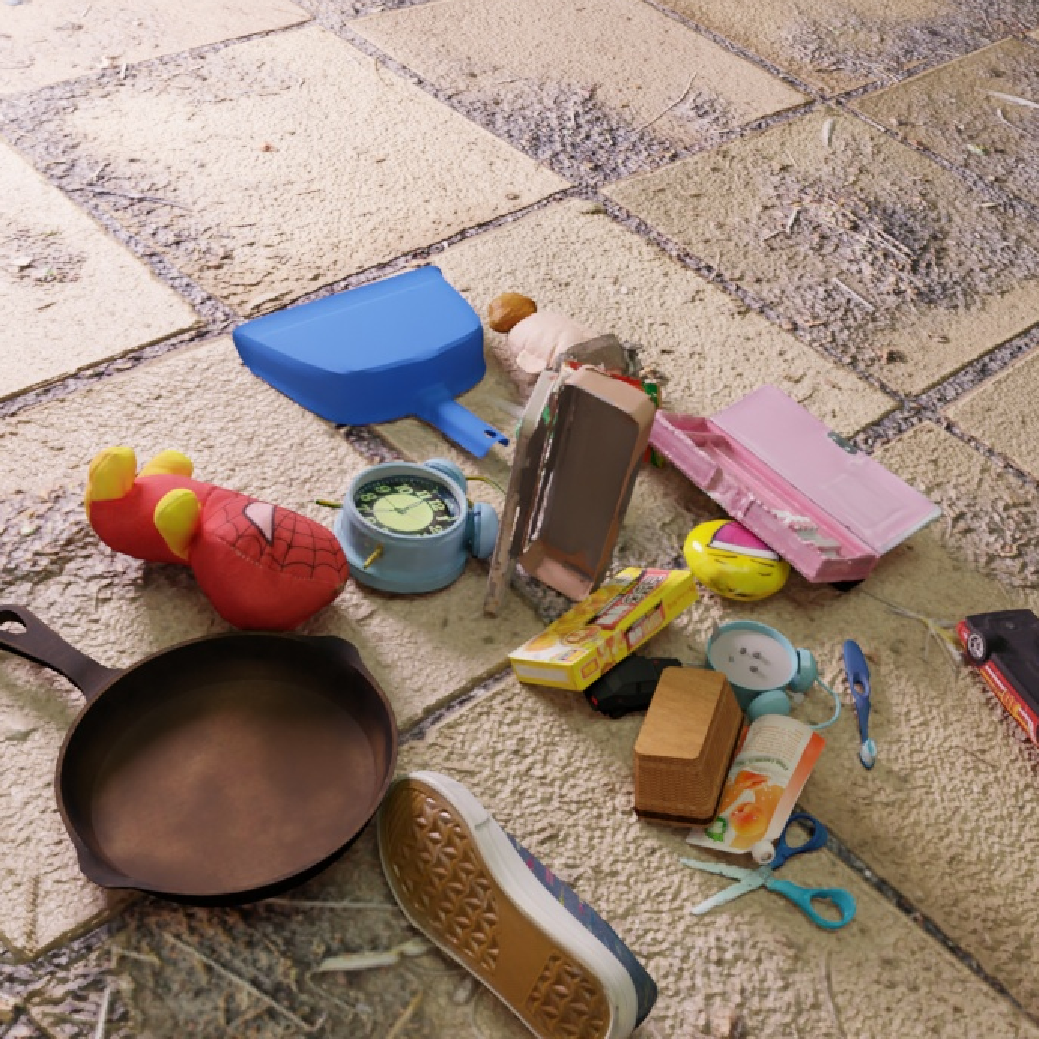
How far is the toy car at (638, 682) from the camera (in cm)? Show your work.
Edges: (605, 715), (676, 658)
True size across the view ≈ 7.2 cm
Apparent size = √((676 − 605)² + (715 − 658)²) = 91 px
Focal length ≈ 1380 px
Depth = focal length × true size ÷ apparent size = 1380 × 7.2 ÷ 91 = 109.2 cm
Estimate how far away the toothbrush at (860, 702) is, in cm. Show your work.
Edges: (848, 638), (871, 769)
True size across the view ≈ 10.8 cm
Apparent size = √((871 − 848)² + (769 − 638)²) = 133 px
Depth = focal length × true size ÷ apparent size = 1380 × 10.8 ÷ 133 = 112.1 cm
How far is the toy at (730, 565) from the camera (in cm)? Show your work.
Edges: (692, 528), (772, 595)
True size across the view ≈ 9.0 cm
Apparent size = √((772 − 692)² + (595 − 528)²) = 104 px
Depth = focal length × true size ÷ apparent size = 1380 × 9.0 ÷ 104 = 119.4 cm
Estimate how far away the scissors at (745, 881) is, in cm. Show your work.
Edges: (690, 910), (856, 910)
True size across the view ≈ 12.0 cm
Apparent size = 856 − 690 = 166 px
Depth = focal length × true size ÷ apparent size = 1380 × 12.0 ÷ 166 = 99.8 cm
